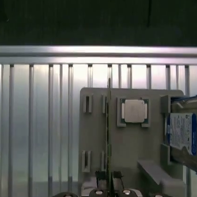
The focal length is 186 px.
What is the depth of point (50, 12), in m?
1.185
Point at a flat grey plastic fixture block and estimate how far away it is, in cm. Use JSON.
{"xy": [94, 134], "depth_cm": 36.2}
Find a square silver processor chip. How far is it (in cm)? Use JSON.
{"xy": [134, 110], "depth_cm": 35.1}
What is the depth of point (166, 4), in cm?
121.3
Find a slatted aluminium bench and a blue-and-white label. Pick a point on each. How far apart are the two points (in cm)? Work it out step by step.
Slatted aluminium bench: pixel (20, 134), depth: about 36.8 cm
Blue-and-white label: pixel (187, 134), depth: about 27.2 cm
Offset across the image: about 28.8 cm
Depth offset = 36.8 - 27.2 = 9.6 cm
Total distance = sqrt(offset across the image^2 + depth offset^2) = sqrt(28.8^2 + 9.6^2) = 30.4 cm
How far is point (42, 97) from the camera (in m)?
0.371
